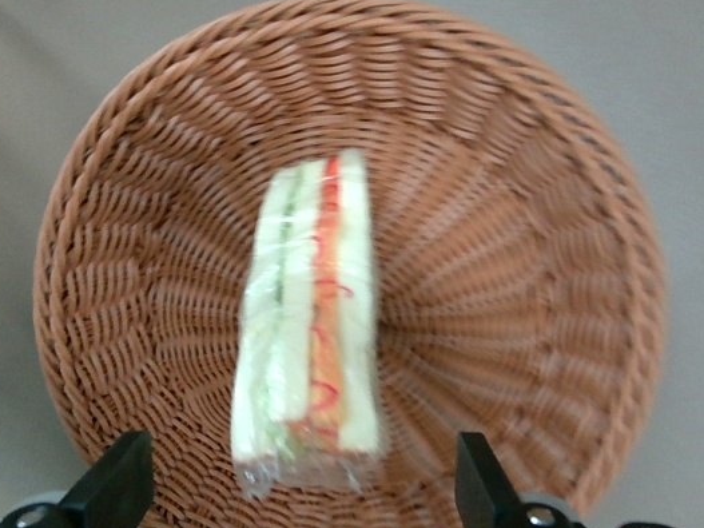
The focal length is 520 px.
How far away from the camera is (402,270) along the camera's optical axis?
271 millimetres

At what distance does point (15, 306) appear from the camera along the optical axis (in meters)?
0.314

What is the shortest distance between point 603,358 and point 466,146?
120 mm

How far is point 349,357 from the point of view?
18.1cm

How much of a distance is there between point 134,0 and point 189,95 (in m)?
0.084

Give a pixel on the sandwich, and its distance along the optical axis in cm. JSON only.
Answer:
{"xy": [310, 328], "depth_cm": 18.6}

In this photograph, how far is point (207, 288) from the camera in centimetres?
28.4

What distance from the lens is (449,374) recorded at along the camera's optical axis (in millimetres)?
277

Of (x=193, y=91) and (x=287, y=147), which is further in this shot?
(x=287, y=147)

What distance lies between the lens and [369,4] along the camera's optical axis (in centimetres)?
21.3

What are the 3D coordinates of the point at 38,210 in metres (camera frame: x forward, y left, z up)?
(0.302, 0.185, 0.032)

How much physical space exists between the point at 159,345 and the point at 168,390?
2.7 centimetres

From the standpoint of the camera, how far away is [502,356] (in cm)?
27.3

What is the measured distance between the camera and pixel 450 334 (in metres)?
0.274

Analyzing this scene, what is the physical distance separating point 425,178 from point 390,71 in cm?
5.5

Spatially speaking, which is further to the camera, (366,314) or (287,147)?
(287,147)

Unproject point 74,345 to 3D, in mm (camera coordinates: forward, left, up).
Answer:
(258, 140, -41)

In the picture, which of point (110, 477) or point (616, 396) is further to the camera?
point (616, 396)
